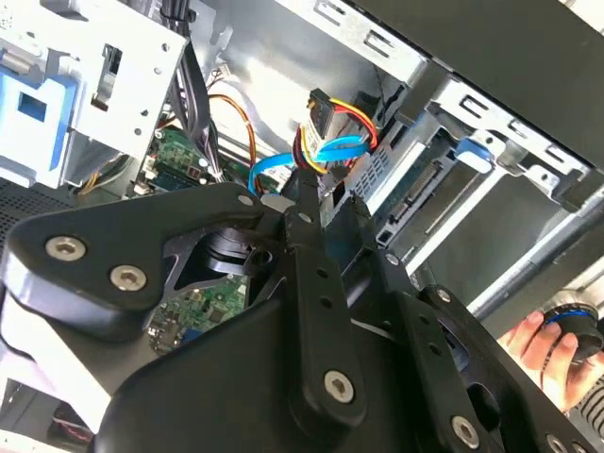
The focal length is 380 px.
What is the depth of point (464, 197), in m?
0.194
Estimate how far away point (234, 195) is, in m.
0.112
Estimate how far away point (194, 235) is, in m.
0.094
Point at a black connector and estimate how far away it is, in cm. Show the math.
Location: (322, 108)
Edge pixels: (317, 88), (327, 132)
Apparent size = √((327 − 317)² + (132 − 88)²) = 45 px
Actual size ≈ 2.3 cm
Distance from the camera = focal length × actual size ÷ apparent size = 380 × 2.3 ÷ 45 = 19.4 cm
